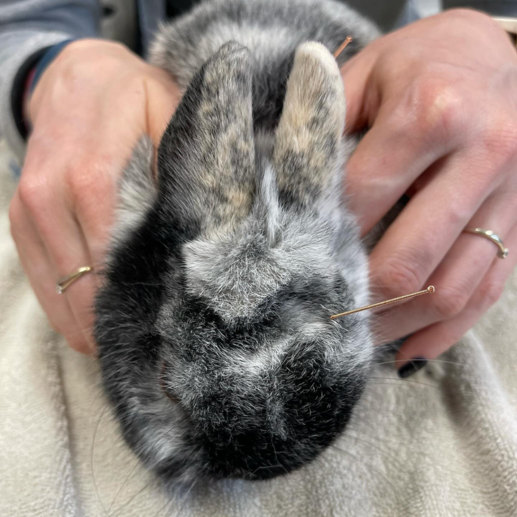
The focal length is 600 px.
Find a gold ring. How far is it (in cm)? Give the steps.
Location: (491, 238)
Edge pixels: (465, 228), (508, 252)
Apparent size = √((508 − 465)² + (252 − 228)²) = 49 px
Actual size ≈ 1.8 cm
Distance = focal length × actual size ÷ apparent size = 600 × 1.8 ÷ 49 = 22.0 cm
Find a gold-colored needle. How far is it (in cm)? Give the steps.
Location: (384, 303)
Edge pixels: (330, 317), (433, 288)
Apparent size = √((433 − 330)² + (317 − 288)²) = 107 px
Actual size ≈ 3.4 cm
Distance = focal length × actual size ÷ apparent size = 600 × 3.4 ÷ 107 = 19.1 cm
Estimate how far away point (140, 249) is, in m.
0.182
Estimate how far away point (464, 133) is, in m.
0.201
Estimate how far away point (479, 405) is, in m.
0.219
